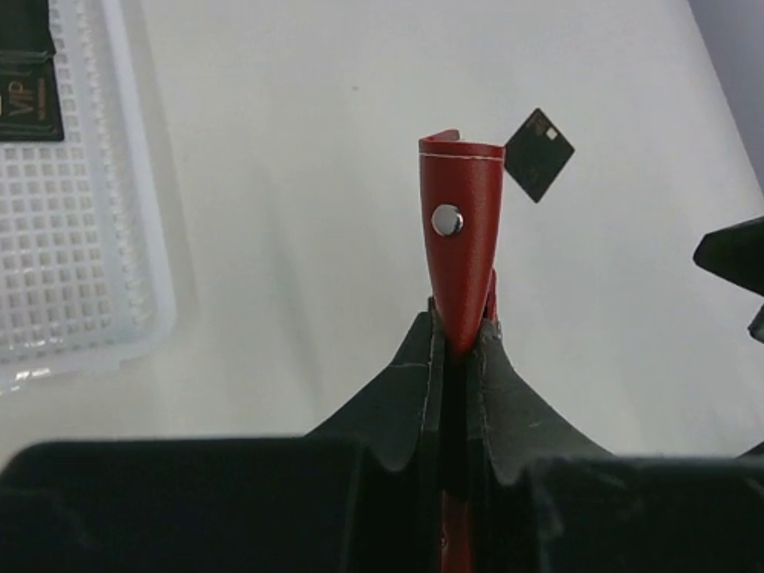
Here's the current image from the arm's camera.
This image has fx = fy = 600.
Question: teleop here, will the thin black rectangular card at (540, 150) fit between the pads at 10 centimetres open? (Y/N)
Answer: Y

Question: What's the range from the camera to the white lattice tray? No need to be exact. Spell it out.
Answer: thirty centimetres

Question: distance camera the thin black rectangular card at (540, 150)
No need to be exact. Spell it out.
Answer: fifty-three centimetres

